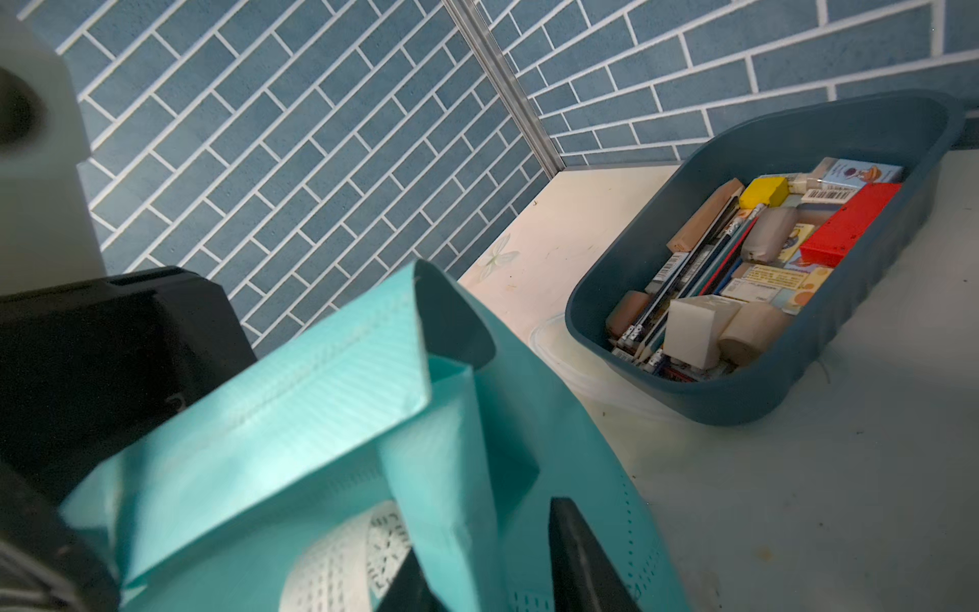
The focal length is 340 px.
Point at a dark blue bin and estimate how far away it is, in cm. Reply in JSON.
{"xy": [902, 128], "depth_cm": 23.9}
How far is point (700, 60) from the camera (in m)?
0.370
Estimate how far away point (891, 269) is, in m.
0.228
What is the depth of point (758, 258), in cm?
26.4
